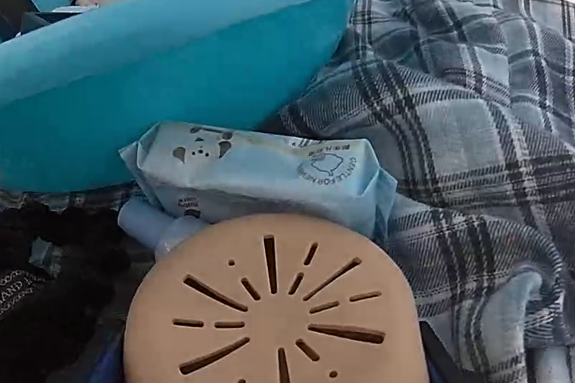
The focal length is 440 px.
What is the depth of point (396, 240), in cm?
14.1
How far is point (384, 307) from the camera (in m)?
0.102
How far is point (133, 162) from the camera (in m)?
0.146
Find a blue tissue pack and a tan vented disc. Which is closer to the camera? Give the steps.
Blue tissue pack: pixel (205, 173), depth: about 13.6 cm
Tan vented disc: pixel (273, 351), depth: about 9.7 cm
Comparison: 9.7 < 13.6
Closer to the camera: tan vented disc
